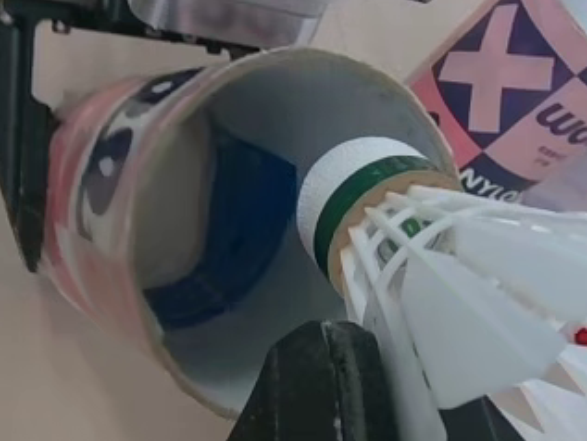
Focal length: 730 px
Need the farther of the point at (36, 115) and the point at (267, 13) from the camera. point at (36, 115)
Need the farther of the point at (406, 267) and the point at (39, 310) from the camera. point at (39, 310)
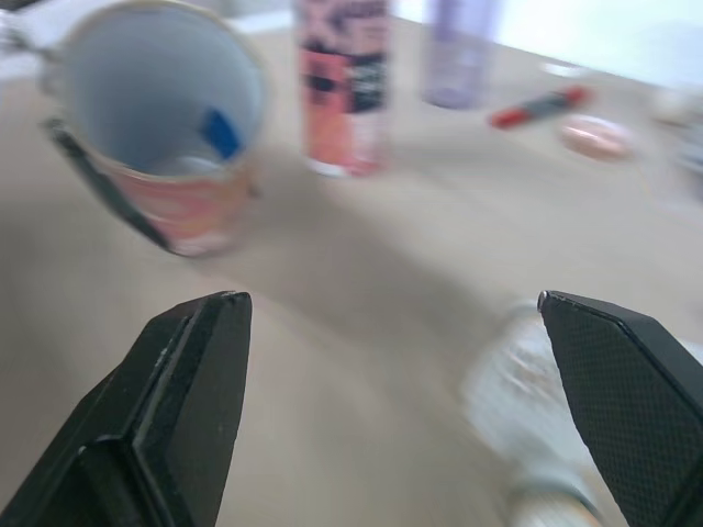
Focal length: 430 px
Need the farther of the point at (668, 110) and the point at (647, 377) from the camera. point at (668, 110)
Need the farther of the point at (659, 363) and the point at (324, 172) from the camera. point at (324, 172)
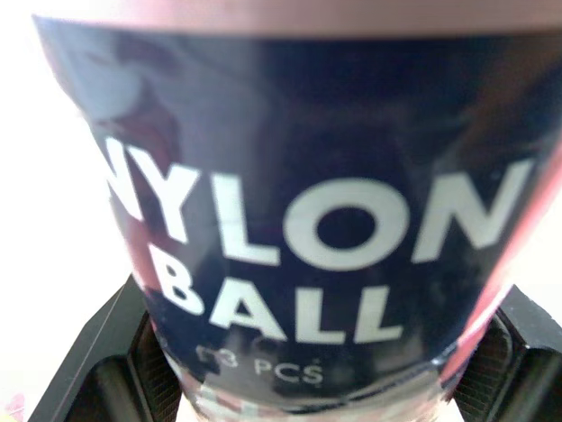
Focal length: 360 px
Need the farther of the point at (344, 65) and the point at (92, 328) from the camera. point at (92, 328)
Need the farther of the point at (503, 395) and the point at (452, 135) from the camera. point at (503, 395)
